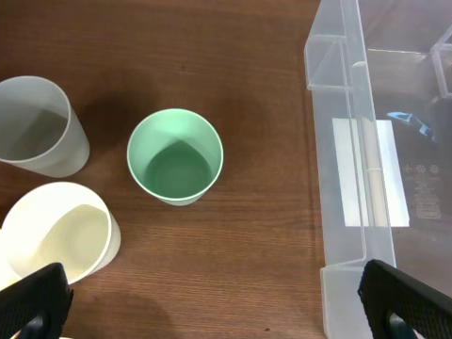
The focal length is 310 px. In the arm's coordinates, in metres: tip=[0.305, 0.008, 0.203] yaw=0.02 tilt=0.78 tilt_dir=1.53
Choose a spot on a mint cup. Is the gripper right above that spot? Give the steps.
Mint cup: at (174, 145)
Going straight down, the gripper lands at: (203, 274)
Gap right in the picture: about -0.033 m
Gap up in the picture: about 0.125 m
Picture right, in the arm's axes = (cos(yaw), sin(yaw)) = (cos(0.02), sin(0.02)) = (1.000, 0.020)
Picture up, in the arm's axes = (-sin(yaw), cos(yaw)) = (-0.020, 1.000)
Move = gap right * picture right + gap up * picture up = -0.033 * (1.000, 0.020) + 0.125 * (-0.020, 1.000) = (-0.036, 0.124) m
Goal = tip + move = (0.305, 0.008) + (-0.036, 0.124) = (0.269, 0.132) m
Length of the move = sqrt((-0.036)^2 + 0.124^2) = 0.129 m
Lined up (within 0.02 m)? 0.129 >= 0.02, so no
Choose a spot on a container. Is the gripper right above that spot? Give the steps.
Container: at (412, 65)
Going straight down, the gripper lands at: (203, 274)
Gap right in the picture: about 0.262 m
Gap up in the picture: about 0.254 m
Picture right, in the arm's axes = (cos(yaw), sin(yaw)) = (cos(0.02), sin(0.02)) = (1.000, 0.020)
Picture up, in the arm's axes = (-sin(yaw), cos(yaw)) = (-0.020, 1.000)
Move = gap right * picture right + gap up * picture up = 0.262 * (1.000, 0.020) + 0.254 * (-0.020, 1.000) = (0.257, 0.259) m
Goal = tip + move = (0.305, 0.008) + (0.257, 0.259) = (0.562, 0.267) m
Length of the move = sqrt(0.257^2 + 0.259^2) = 0.365 m
Lined up (within 0.02 m)? 0.365 >= 0.02, so no
